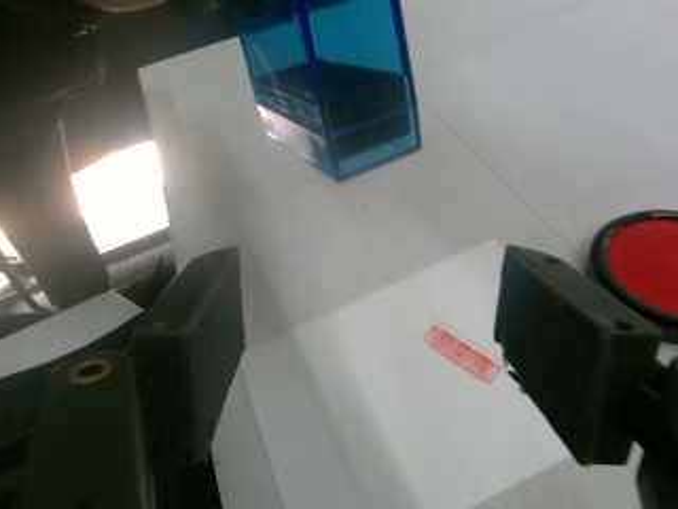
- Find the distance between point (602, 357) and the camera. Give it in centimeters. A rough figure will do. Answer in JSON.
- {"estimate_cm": 7}
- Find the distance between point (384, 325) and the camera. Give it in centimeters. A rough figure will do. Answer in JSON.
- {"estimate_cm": 22}
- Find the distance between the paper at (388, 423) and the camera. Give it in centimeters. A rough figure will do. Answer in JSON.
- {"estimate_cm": 19}
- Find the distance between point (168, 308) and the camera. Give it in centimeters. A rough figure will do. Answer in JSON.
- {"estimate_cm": 8}
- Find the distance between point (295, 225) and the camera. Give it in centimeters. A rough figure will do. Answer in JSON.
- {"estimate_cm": 28}
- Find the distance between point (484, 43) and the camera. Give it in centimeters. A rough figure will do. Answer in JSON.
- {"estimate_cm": 38}
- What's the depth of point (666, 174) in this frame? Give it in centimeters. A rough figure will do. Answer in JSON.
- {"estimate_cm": 26}
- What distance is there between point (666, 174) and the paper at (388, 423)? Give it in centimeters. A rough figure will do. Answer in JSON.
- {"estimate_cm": 21}
